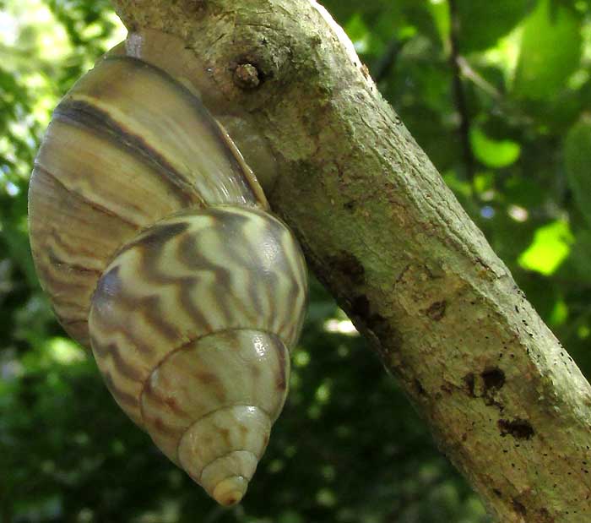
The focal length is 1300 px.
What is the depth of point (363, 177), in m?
0.158
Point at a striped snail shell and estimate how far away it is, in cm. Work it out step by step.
Position in the image: (167, 266)
Opposite edges: (96, 67), (245, 489)
Apparent size = sqrt((245 - 96)^2 + (489 - 67)^2) = 448 px
True size ≈ 5.4 cm
Depth = focal length * true size / apparent size = 1300 * 5.4 / 448 = 15.7 cm
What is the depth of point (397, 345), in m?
0.158
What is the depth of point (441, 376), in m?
0.156
